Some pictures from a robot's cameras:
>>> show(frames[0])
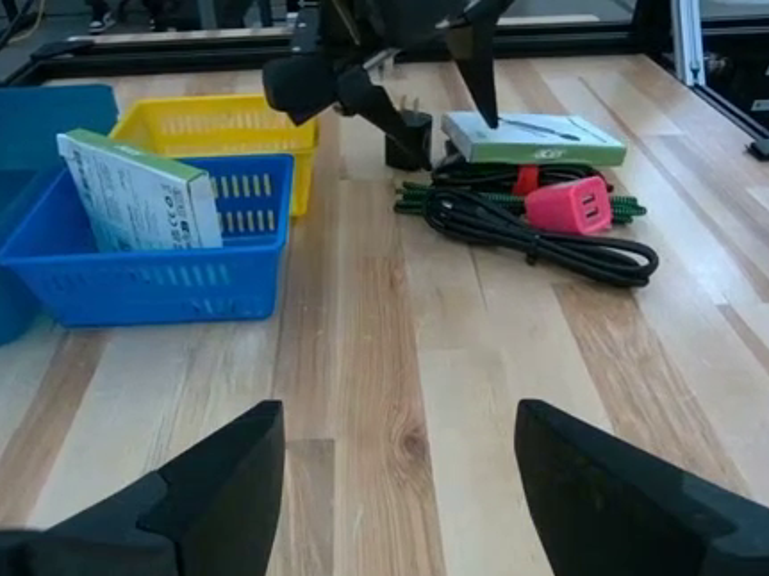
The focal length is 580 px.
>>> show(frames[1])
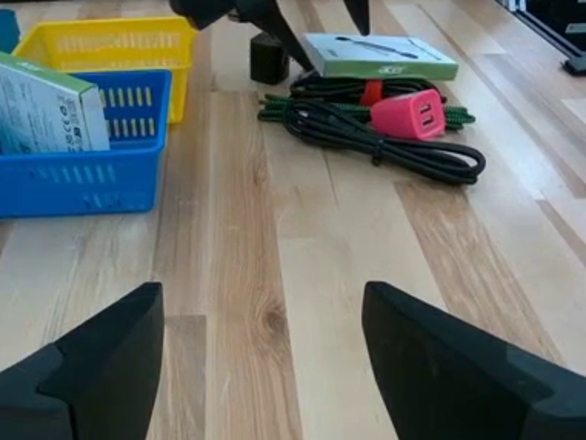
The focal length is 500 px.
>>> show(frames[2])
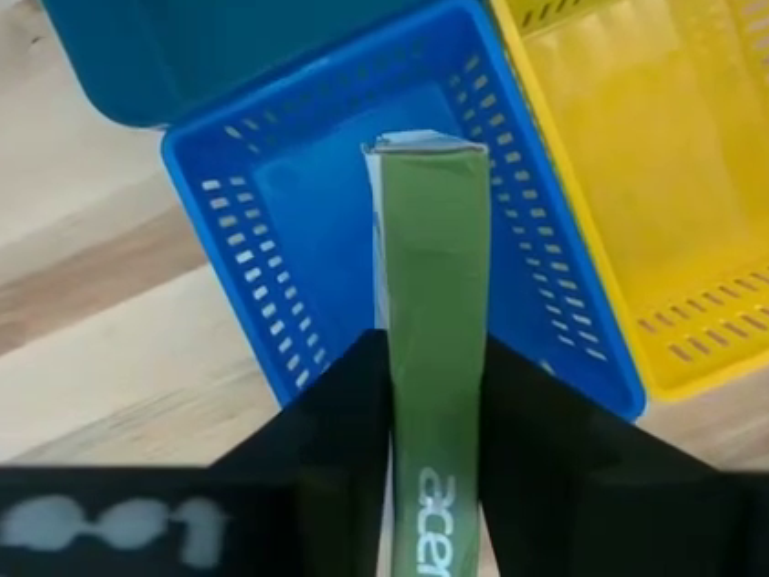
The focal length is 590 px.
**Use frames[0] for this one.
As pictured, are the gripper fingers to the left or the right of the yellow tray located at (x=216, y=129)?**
right

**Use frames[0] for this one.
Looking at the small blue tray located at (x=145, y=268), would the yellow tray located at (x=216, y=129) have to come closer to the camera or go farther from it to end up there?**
closer

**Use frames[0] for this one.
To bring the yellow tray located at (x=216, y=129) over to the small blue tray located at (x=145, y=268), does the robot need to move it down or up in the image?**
down

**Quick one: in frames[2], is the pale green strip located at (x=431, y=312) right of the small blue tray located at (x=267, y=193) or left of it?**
right

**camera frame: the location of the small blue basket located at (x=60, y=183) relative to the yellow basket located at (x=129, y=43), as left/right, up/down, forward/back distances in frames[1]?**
left by 1.3 cm / down by 14.5 cm / back by 16.2 cm

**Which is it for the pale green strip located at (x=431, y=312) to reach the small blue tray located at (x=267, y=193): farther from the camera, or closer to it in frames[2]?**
farther

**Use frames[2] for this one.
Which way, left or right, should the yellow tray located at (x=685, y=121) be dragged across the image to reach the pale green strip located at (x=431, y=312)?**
left

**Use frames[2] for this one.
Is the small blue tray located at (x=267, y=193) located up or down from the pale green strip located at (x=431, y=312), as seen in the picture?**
up

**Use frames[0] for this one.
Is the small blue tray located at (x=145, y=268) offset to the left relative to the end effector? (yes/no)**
yes

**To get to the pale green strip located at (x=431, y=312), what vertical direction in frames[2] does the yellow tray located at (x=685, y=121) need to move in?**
down

